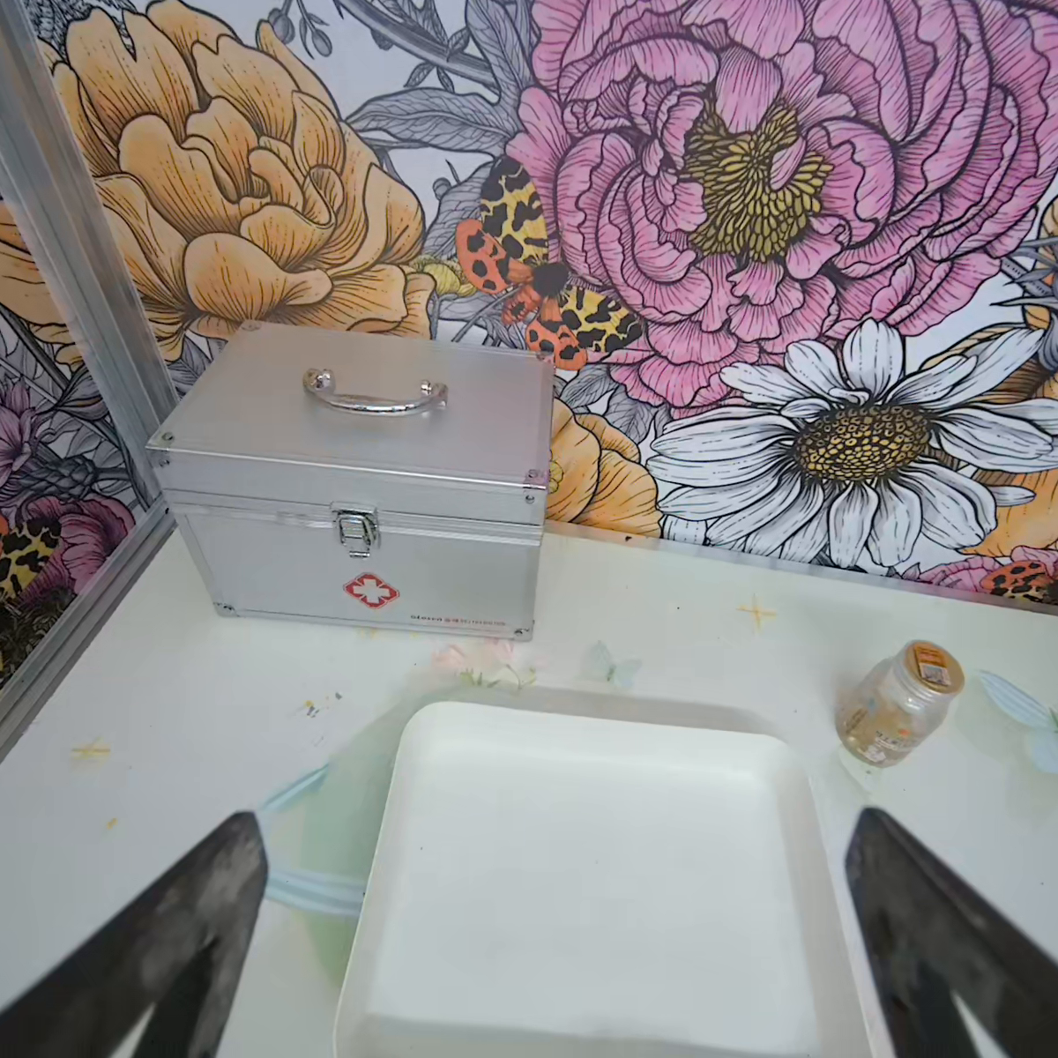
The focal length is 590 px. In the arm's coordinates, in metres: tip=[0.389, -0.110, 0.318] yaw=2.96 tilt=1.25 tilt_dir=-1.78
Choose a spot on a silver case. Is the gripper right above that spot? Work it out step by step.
Silver case: pixel (273, 468)
Going straight down, the gripper lands at: (512, 1052)
Gap right in the image ≈ -0.171 m
Gap up in the image ≈ 0.253 m
Image right, in the arm's axes = (cos(yaw), sin(yaw)) = (cos(2.96), sin(2.96)) = (-0.984, 0.181)
Image up, in the arm's axes = (-sin(yaw), cos(yaw)) = (-0.181, -0.984)
Move = gap right · image right + gap up · image up = -0.171 · (-0.984, 0.181) + 0.253 · (-0.181, -0.984) = (0.122, -0.280) m
Target = tip + move = (0.389, -0.110) + (0.122, -0.280) = (0.511, -0.390) m
Distance to move = √(0.122² + (-0.280)²) = 0.305 m
Lined up (within 0.02 m)? 0.305 ≥ 0.02, so no
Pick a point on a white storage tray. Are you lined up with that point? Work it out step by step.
White storage tray: pixel (602, 890)
Going straight down, the gripper lands at: (512, 1052)
Gap right in the image ≈ 0.052 m
Gap up in the image ≈ 0.073 m
Image right, in the arm's axes = (cos(yaw), sin(yaw)) = (cos(2.96), sin(2.96)) = (-0.984, 0.181)
Image up, in the arm's axes = (-sin(yaw), cos(yaw)) = (-0.181, -0.984)
Move = gap right · image right + gap up · image up = 0.052 · (-0.984, 0.181) + 0.073 · (-0.181, -0.984) = (-0.064, -0.062) m
Target = tip + move = (0.389, -0.110) + (-0.064, -0.062) = (0.325, -0.172) m
Distance to move = √((-0.064)² + (-0.062)²) = 0.089 m
Lined up (within 0.02 m)? 0.089 ≥ 0.02, so no
